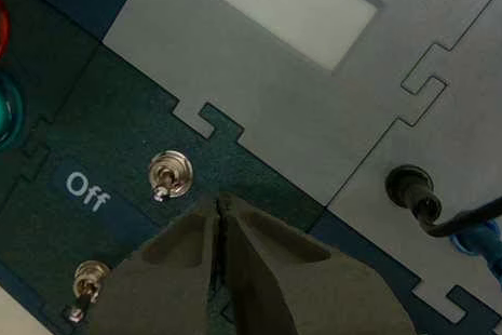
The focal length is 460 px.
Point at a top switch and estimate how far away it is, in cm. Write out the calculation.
Position in the image: (171, 172)
Edges: (165, 150), (175, 198)
Apparent size = sqrt((175 - 165)**2 + (198 - 150)**2) = 49 px
Real size ~ 1.8 cm
Depth = focal length * real size / apparent size = 460 * 1.8 / 49 = 16.9 cm
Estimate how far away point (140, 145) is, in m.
0.17
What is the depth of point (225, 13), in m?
0.16
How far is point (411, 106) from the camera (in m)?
0.15
